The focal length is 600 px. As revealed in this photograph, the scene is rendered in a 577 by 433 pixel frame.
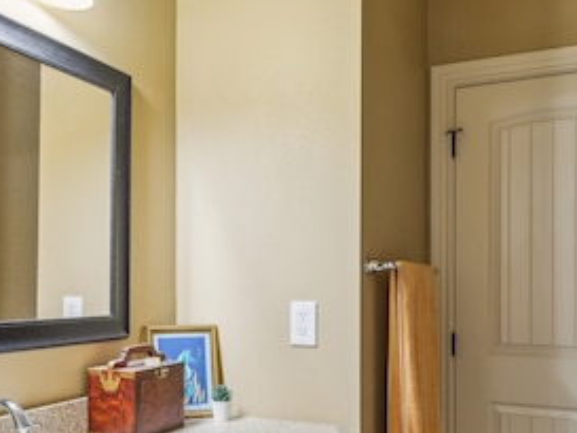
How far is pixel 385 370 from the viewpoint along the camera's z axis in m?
1.88

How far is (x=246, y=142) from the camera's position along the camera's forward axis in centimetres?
192

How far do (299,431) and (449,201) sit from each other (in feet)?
4.21

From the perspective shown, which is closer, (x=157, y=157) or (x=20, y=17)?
(x=20, y=17)

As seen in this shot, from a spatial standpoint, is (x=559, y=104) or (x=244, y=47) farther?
(x=559, y=104)

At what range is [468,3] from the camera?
2.62 m

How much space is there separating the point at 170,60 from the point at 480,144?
50.6 inches

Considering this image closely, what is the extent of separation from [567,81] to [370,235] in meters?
1.18

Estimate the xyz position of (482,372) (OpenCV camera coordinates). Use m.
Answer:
(0.79, 0.64, 2.41)

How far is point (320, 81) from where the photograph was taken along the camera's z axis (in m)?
1.82

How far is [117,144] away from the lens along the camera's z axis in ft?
5.85

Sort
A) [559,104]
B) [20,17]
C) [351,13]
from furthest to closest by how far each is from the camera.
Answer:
1. [559,104]
2. [351,13]
3. [20,17]

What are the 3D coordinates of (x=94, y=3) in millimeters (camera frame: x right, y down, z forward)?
(-538, -580, 1730)

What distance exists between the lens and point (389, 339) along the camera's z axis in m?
1.87

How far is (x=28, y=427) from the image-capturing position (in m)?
1.25

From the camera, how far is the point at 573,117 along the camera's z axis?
2392 mm

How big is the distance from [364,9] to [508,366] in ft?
4.83

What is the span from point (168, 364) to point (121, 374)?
0.52 ft

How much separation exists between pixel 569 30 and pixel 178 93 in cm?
154

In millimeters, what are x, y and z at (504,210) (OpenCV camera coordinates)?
(863, -15, 2449)

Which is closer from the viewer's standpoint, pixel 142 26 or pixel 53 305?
pixel 53 305

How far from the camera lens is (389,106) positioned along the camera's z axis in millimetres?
2070

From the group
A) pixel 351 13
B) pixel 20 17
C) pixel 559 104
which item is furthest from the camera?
pixel 559 104
